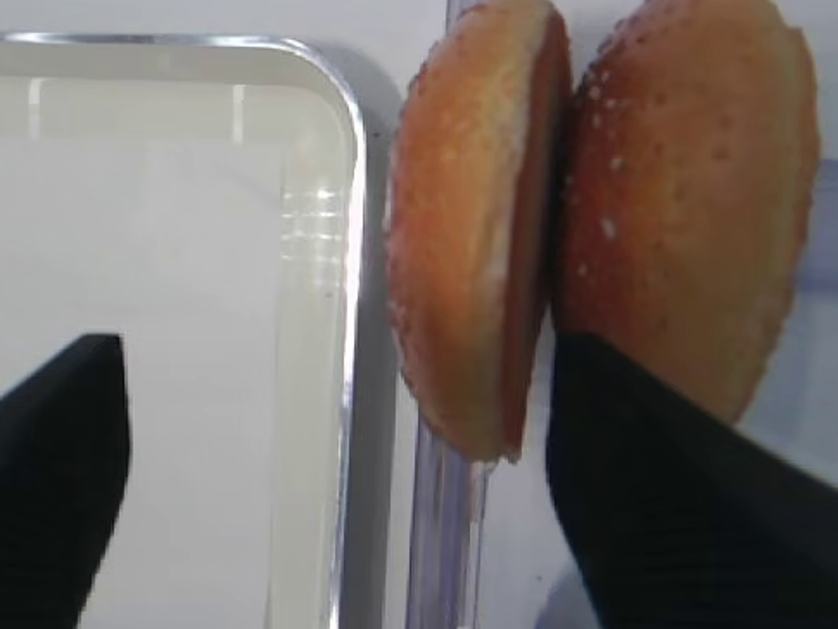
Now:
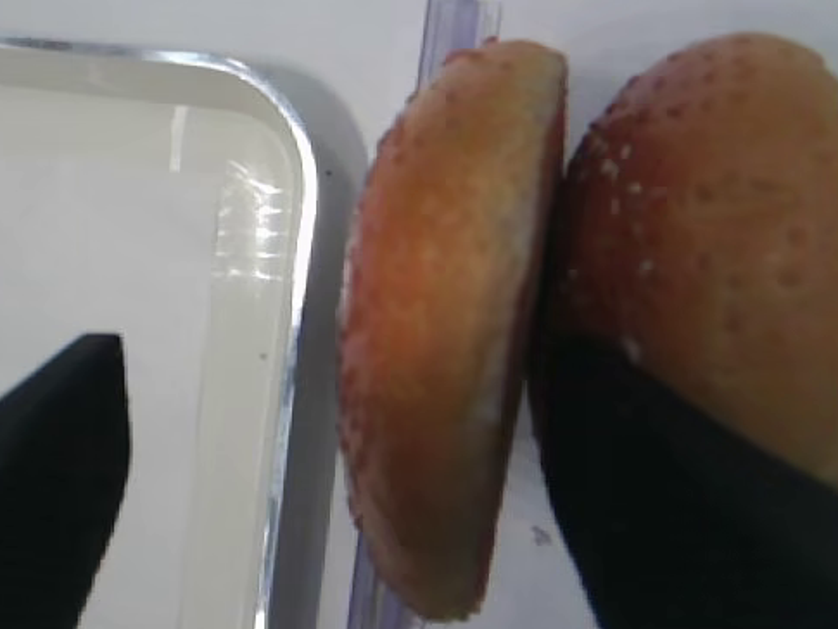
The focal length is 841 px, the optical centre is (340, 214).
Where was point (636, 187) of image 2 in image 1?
[612, 102]
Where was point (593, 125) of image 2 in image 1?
[590, 64]
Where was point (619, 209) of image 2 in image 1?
[599, 122]
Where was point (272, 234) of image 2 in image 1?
[329, 194]
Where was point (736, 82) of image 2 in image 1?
[687, 12]
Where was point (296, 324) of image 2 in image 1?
[354, 258]
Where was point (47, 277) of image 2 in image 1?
[142, 240]
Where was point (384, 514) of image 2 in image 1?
[426, 363]
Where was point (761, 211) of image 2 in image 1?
[702, 106]
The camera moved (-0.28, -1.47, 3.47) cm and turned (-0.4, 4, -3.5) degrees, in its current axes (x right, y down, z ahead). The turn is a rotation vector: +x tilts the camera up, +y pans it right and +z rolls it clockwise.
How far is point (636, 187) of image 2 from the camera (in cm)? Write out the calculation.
In image 1: (612, 102)
Lens distortion: small
Without the rotation = (612, 102) rotated by (0.4, -4, 3.5) degrees = (555, 113)
Shift in x = 555 - 636 = -81 px
Pixels from centre = 555 - 340 = 215 px
Depth = (focal length · move right - pixels from centre · move ahead) / shift = (841 · (-0.28) - 215 · 3.47) / (-81) = (-235.48 - 746.05) / (-81) = -981.53 / (-81) = 12.1 cm
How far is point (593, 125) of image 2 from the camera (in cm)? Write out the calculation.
In image 1: (590, 64)
Lens distortion: small
Without the rotation = (590, 64) rotated by (0.4, -4, 3.5) degrees = (536, 74)
Shift in x = 536 - 593 = -57 px
Pixels from centre = 536 - 340 = 196 px
Depth = (focal length · move right - pixels from centre · move ahead) / shift = (841 · (-0.28) - 196 · 3.47) / (-57) = (-235.48 - 680.12) / (-57) = -915.6 / (-57) = 16.1 cm
